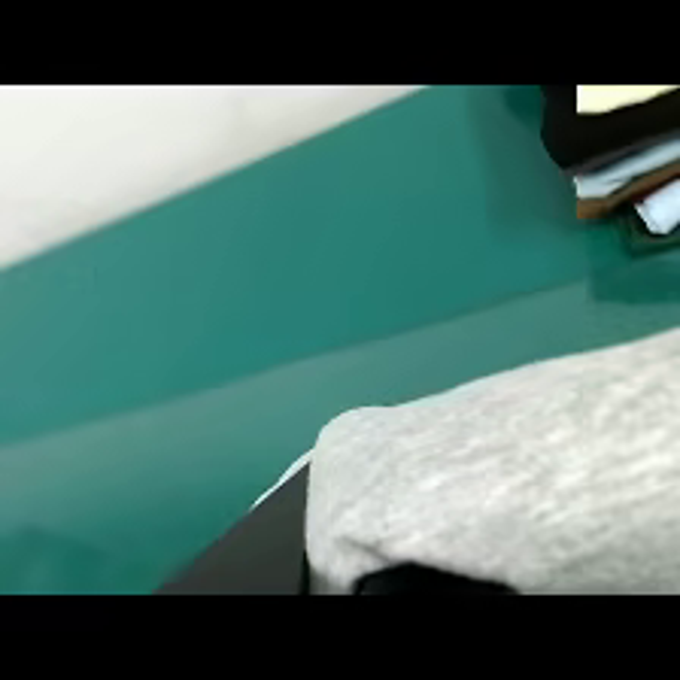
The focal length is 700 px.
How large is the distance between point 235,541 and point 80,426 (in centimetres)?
66.4

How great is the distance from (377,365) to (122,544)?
0.29 meters

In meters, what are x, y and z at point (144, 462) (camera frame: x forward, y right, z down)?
(0.689, -0.149, 0.084)

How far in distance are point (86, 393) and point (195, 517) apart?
8.73 inches

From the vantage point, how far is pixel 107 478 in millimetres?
700

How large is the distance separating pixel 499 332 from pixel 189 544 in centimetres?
32.5

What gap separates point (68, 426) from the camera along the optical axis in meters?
0.76

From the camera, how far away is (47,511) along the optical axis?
2.343ft

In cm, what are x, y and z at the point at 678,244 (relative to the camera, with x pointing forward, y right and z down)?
(54.4, 29.8, -10.4)

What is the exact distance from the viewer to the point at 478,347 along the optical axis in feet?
1.90

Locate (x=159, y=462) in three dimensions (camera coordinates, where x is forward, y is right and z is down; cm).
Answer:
(68.0, -13.3, 8.3)

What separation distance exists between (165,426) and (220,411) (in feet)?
0.21

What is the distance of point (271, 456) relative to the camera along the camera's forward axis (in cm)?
62.3

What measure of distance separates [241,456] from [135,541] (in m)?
0.13

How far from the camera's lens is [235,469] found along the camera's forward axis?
0.64 meters

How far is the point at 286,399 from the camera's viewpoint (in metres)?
0.64

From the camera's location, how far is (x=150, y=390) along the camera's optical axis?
726 millimetres

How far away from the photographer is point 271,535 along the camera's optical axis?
0.12 m
